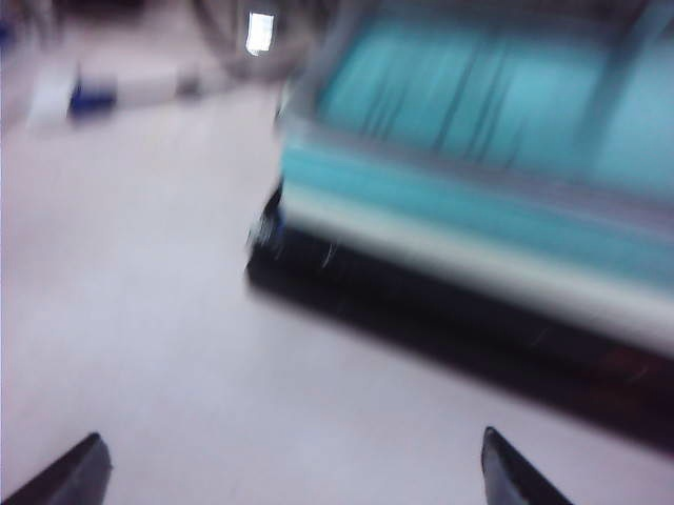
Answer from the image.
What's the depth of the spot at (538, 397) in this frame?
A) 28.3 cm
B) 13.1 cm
A) 28.3 cm

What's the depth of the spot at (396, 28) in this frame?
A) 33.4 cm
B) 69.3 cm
A) 33.4 cm

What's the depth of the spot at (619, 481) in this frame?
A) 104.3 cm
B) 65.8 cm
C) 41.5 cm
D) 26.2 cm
D) 26.2 cm

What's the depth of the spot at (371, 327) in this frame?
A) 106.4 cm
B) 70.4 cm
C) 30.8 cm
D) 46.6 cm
C) 30.8 cm

